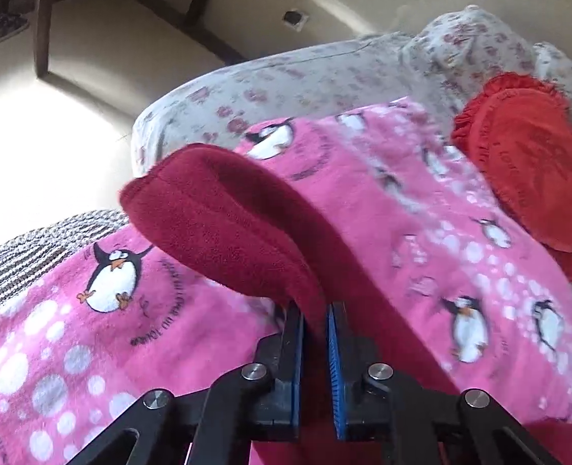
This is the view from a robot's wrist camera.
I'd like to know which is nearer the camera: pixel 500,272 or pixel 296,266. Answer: Pixel 296,266.
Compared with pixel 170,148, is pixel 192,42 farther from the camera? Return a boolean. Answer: True
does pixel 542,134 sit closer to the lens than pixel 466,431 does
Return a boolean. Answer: False
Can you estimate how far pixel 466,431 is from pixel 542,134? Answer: 64.4 centimetres.
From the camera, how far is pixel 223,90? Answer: 31.2 centimetres.
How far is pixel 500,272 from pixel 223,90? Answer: 32.7 centimetres.
